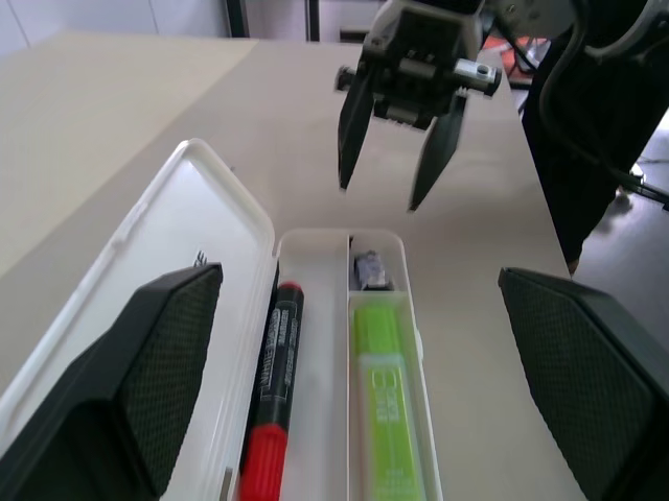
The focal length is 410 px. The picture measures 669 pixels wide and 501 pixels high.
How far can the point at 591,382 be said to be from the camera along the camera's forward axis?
0.067 meters

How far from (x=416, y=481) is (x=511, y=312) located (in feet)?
0.418

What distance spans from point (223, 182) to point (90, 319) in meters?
0.125

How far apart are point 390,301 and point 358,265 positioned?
0.038 metres

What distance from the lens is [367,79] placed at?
0.234 metres

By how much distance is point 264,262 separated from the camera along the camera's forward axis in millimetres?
267

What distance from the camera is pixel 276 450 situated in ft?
0.633

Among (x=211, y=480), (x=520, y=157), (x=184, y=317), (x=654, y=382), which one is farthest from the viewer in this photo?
(x=520, y=157)

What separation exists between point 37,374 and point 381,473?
14.4 cm

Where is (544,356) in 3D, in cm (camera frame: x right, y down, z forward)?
(4.2, 2.1, 8.1)

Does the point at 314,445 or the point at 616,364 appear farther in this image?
the point at 314,445

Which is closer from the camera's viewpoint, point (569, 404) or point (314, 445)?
point (569, 404)

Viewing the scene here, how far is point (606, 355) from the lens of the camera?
0.063m

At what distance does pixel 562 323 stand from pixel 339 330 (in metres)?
0.197

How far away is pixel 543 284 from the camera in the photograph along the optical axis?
0.083 m

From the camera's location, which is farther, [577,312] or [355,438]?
[355,438]

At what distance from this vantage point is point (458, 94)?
232mm

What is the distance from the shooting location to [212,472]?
0.602ft

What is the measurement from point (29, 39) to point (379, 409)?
0.862m

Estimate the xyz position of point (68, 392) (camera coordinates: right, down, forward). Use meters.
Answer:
(-0.037, 0.020, 0.057)

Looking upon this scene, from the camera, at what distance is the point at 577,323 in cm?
7.0

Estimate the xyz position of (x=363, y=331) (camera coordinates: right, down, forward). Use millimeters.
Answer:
(17, 46, 241)

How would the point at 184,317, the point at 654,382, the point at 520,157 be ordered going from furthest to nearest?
the point at 520,157, the point at 184,317, the point at 654,382
